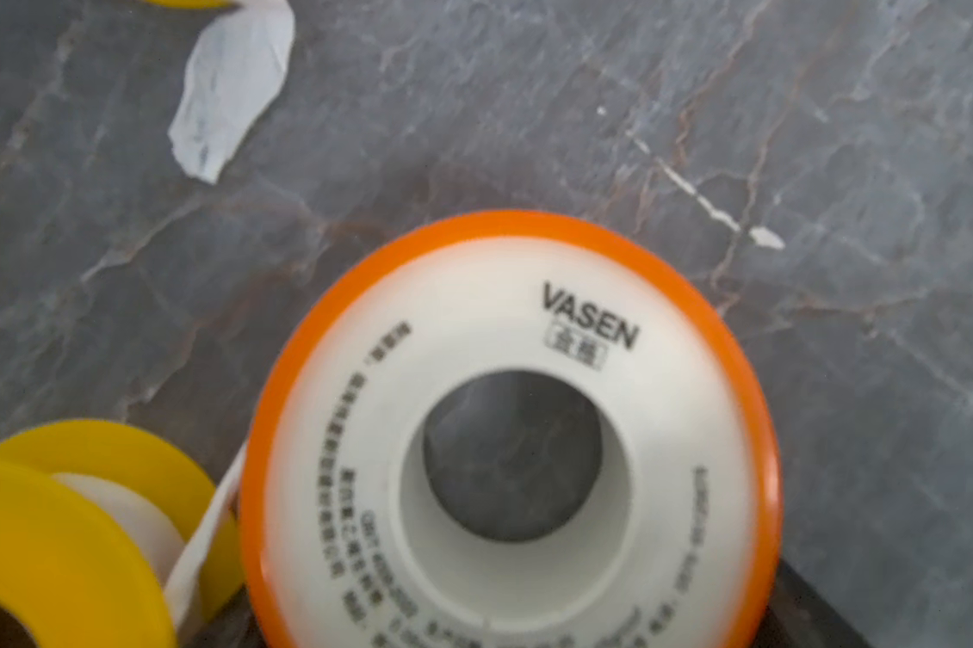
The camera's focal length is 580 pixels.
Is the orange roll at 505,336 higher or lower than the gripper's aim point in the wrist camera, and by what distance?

Up 5 centimetres.

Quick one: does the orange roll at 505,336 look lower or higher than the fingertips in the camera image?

Higher.

